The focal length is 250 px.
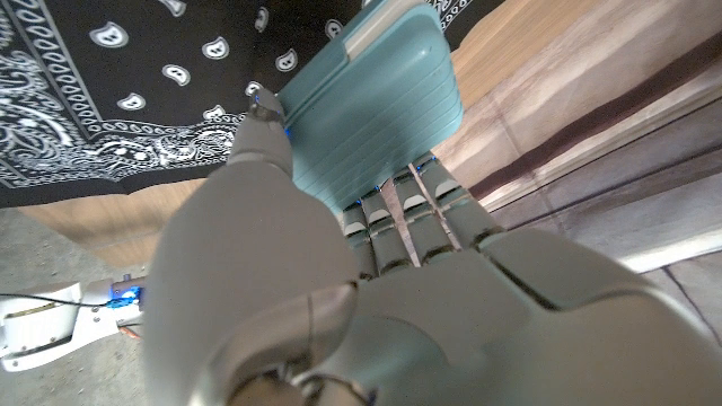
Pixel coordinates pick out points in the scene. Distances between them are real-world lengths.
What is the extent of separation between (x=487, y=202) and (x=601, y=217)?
0.649 ft

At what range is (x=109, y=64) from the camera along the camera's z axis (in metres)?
0.19

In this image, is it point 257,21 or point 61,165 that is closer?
point 257,21

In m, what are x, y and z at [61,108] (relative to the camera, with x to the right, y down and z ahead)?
(-0.245, -0.077, 0.209)

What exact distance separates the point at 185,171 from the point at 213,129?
0.10m

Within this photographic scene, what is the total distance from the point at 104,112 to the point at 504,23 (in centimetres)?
47.4

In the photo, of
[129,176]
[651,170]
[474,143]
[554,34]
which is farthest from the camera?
[474,143]

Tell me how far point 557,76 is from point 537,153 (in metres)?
0.12

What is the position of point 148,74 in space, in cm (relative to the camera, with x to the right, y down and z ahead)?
(-17.6, -10.5, 21.3)

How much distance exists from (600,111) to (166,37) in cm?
57.6

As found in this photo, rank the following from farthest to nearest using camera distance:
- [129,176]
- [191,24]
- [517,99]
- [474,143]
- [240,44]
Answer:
1. [474,143]
2. [517,99]
3. [129,176]
4. [240,44]
5. [191,24]

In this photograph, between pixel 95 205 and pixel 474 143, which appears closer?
pixel 95 205

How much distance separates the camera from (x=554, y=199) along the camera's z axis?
466mm

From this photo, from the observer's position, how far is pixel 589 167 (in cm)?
41.6

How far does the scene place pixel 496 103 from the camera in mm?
529

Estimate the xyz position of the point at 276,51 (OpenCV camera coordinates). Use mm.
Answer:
(-75, -139, 240)

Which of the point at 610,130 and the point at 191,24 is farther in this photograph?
the point at 610,130

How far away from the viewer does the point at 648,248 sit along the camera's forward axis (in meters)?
0.37

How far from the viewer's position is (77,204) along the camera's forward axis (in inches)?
13.38

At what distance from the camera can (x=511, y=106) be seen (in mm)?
508

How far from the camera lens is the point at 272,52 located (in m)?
0.24

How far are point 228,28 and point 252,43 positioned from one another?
0.02 metres

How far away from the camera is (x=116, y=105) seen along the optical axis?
0.743 feet
